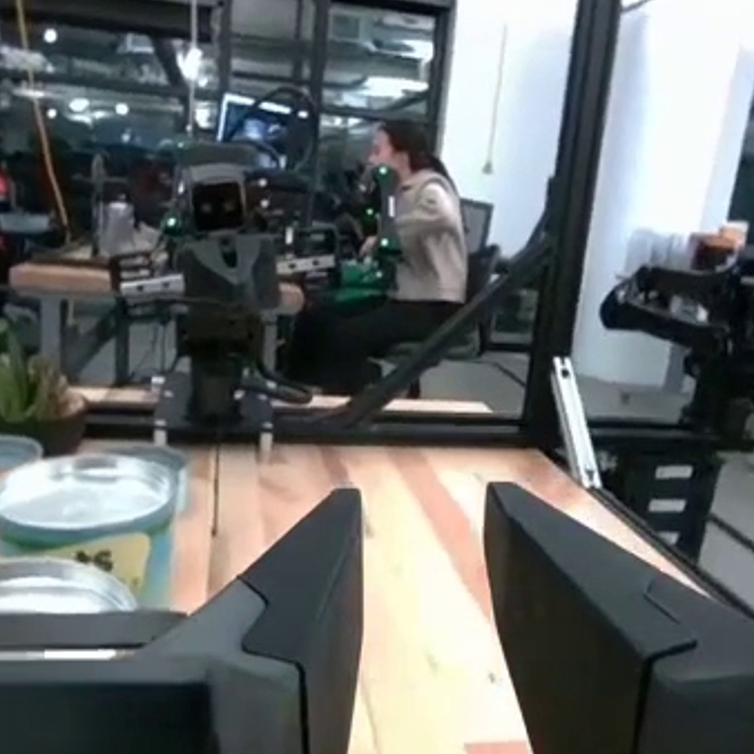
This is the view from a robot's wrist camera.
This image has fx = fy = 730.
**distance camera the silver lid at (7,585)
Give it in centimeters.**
It's roughly 20.6 cm from the lens.

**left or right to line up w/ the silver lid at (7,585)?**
Looks like left.

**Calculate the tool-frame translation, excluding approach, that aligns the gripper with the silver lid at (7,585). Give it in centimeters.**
It's 11.0 cm to the left and 6.7 cm down.

